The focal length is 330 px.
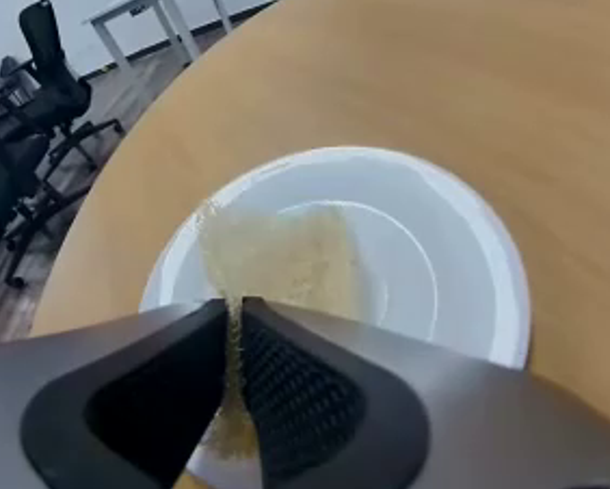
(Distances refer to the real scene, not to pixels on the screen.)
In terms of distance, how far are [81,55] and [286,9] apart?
150.67 inches

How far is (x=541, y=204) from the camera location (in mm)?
136

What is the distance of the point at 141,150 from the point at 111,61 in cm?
375.1

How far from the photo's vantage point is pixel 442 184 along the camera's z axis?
0.487 ft

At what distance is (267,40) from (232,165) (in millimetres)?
217

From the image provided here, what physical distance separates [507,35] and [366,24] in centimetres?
13.8

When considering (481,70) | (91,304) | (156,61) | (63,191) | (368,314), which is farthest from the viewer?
(156,61)

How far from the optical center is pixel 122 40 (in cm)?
265.3

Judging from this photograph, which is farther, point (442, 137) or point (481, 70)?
point (481, 70)

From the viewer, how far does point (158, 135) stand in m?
0.263

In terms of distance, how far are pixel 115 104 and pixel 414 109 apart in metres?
2.818

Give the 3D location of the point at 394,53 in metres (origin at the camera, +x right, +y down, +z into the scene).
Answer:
(0.080, -0.151, 0.237)

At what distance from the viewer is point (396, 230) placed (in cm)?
14.9

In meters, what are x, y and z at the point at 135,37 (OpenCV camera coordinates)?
(-1.775, -2.118, 2.645)

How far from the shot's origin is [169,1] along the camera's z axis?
4.179 ft

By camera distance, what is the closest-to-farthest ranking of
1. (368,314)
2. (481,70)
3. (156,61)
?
(368,314), (481,70), (156,61)

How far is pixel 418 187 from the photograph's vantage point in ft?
0.498

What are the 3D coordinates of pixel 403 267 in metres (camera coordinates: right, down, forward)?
(0.041, 0.010, 0.141)

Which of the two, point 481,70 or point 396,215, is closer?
point 396,215

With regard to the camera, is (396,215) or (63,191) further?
(63,191)

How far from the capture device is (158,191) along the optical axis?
0.708 feet

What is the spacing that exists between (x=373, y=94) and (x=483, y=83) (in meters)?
0.075

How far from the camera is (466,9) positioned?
24.7 centimetres
